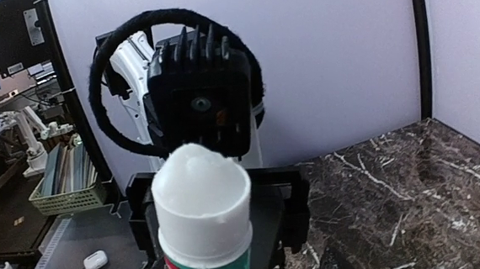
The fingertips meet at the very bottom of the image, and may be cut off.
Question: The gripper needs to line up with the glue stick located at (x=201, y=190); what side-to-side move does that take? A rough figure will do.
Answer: left 0.01 meters

